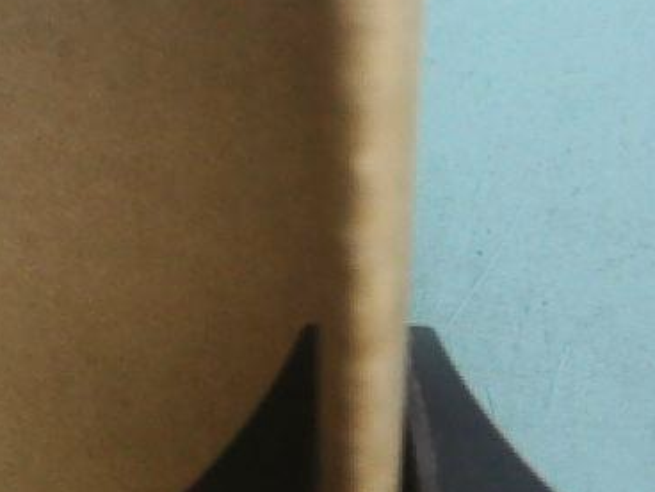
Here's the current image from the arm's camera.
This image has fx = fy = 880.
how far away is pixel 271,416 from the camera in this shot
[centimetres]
About 9.5 cm.
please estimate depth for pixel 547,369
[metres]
Maybe 0.344 m.
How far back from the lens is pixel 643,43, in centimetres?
36.5 cm from the camera.
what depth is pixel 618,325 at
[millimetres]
Around 347 mm.
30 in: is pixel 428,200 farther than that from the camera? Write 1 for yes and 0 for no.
0
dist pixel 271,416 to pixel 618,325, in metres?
~0.279 m
